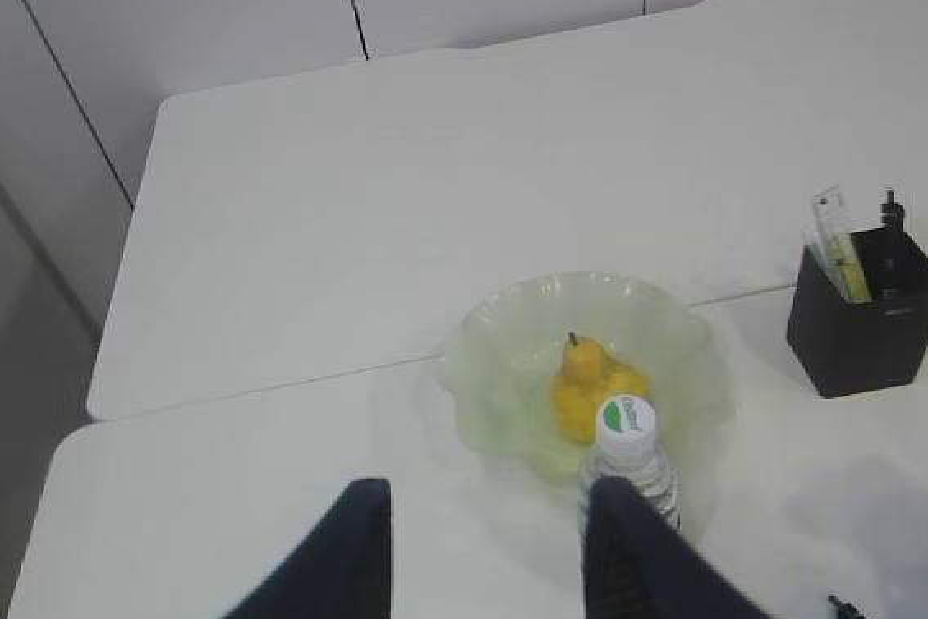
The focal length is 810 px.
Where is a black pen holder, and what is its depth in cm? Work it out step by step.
Pixel: (864, 309)
Opposite edges: (851, 393), (884, 229)
Size in pixels = √((884 - 851)² + (393 - 229)²) = 167 px
Physical size ≈ 12.7 cm
Distance = focal length · physical size / size in pixels = 810 · 12.7 / 167 = 61.6 cm
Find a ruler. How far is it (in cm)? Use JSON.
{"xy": [838, 243], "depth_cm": 61.1}
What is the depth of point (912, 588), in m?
0.52
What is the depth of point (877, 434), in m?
0.60
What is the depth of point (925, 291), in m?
0.56
